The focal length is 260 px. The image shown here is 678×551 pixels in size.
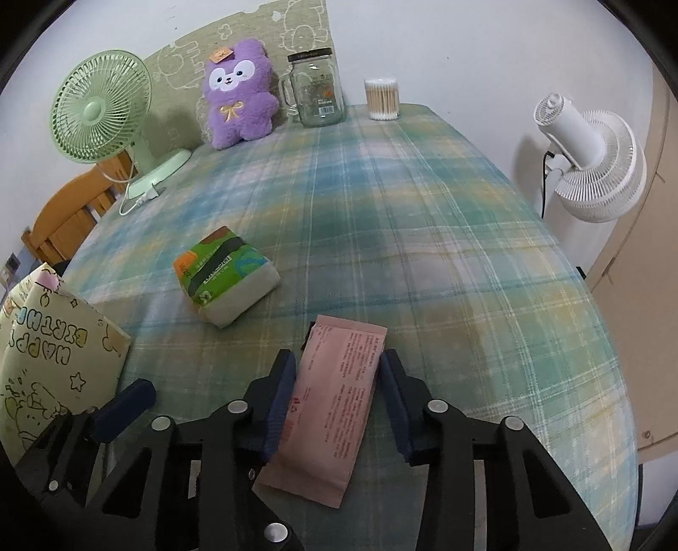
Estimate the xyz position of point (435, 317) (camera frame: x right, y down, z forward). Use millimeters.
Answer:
(54, 14, 136)

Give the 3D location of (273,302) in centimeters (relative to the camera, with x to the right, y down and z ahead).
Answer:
(-3.9, 0.7, 16.0)

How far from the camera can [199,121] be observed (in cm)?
42.9

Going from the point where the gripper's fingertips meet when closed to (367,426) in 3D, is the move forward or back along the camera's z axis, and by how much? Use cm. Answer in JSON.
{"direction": "back", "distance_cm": 2.1}

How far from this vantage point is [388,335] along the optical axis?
134mm

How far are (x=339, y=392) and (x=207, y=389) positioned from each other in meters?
0.079

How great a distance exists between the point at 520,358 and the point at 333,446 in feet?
0.344

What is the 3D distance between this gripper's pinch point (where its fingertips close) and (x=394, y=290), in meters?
0.054

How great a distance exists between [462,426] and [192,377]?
14.6 centimetres

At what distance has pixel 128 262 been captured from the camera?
0.233m

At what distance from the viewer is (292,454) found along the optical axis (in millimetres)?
96

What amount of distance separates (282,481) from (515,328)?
14.3 cm

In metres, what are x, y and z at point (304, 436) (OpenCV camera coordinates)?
(-0.014, 0.063, 0.100)

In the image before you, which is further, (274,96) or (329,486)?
(274,96)

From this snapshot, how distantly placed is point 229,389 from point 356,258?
113 mm

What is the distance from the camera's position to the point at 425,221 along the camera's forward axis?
184 mm

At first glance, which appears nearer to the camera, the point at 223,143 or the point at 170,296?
the point at 170,296

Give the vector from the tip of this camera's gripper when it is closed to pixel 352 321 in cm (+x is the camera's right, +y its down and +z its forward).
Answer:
(0.7, -2.1, 0.7)

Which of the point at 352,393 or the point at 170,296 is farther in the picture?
the point at 170,296

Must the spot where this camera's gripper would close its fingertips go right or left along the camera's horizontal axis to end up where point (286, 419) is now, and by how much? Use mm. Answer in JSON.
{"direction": "left", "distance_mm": 24}

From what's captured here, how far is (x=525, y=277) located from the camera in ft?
0.459

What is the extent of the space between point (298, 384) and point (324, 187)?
186 mm

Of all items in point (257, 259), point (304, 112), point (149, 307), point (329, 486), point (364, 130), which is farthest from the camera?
point (304, 112)

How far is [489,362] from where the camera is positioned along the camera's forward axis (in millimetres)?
115

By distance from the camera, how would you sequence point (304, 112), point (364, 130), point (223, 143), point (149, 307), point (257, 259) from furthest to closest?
point (223, 143), point (304, 112), point (364, 130), point (149, 307), point (257, 259)

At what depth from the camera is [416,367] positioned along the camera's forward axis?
121mm

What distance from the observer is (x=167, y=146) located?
0.461 m
